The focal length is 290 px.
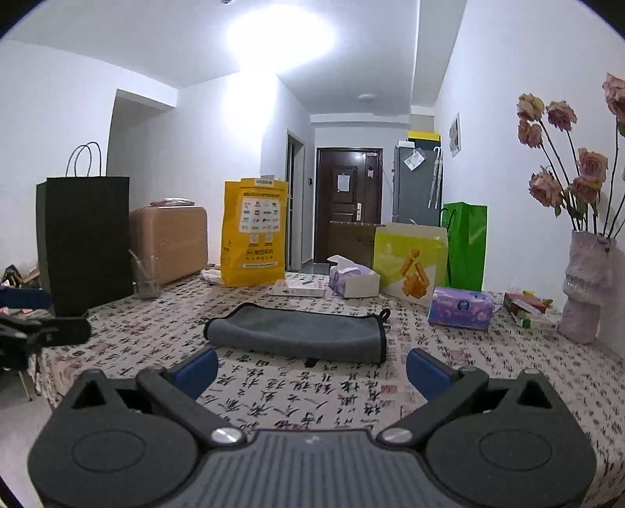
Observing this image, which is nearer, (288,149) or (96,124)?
(96,124)

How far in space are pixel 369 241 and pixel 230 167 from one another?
2278mm

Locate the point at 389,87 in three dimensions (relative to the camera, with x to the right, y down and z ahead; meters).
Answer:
(1.001, -2.591, 3.155)

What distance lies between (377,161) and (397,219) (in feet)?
6.674

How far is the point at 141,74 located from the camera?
7.646 ft

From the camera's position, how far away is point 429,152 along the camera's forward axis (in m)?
2.930

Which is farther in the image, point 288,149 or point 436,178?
point 288,149

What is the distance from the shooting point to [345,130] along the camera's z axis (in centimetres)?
469.5

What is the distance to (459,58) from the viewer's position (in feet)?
5.316

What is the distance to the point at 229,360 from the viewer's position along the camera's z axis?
16.32 inches

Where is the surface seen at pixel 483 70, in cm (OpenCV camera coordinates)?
(101.1, -126.7, 116.3)

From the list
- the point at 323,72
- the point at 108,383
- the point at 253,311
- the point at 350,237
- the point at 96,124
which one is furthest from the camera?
the point at 323,72

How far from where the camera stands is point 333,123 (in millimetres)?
4594

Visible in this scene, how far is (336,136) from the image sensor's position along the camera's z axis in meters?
4.773

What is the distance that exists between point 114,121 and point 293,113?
2.783 metres

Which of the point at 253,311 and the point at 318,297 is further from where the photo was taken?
the point at 318,297

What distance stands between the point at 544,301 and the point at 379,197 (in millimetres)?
4530

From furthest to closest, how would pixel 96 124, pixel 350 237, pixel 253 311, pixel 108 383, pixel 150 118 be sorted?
pixel 150 118
pixel 96 124
pixel 350 237
pixel 253 311
pixel 108 383

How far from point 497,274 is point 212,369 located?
5.030ft

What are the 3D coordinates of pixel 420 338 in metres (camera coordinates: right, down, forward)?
(0.197, 0.104, 0.507)

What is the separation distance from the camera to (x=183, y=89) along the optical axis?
2.982m

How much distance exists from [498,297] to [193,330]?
2.744 ft

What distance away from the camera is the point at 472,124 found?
1617 mm
